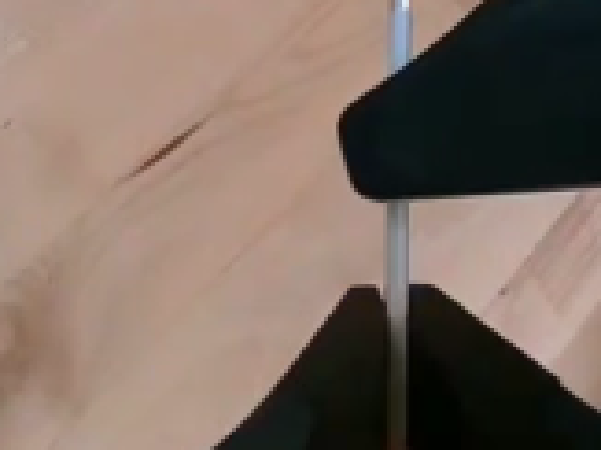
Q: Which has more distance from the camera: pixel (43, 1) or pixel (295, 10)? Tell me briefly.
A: Farther: pixel (295, 10)
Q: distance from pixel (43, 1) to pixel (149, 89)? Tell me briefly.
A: Roughly 4.0 cm in a straight line.
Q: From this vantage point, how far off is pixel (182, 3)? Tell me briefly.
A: 24.4 cm.
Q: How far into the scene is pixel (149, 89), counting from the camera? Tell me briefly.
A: 24.3 cm, roughly.
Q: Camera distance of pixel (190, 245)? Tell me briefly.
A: Looks like 25.5 cm.
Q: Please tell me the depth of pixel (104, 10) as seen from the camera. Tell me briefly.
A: The depth is 23.3 cm.
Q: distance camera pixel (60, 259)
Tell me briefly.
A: I'd say 23.7 cm.
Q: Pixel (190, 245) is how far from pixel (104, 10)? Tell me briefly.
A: Best guess: 7.9 cm.
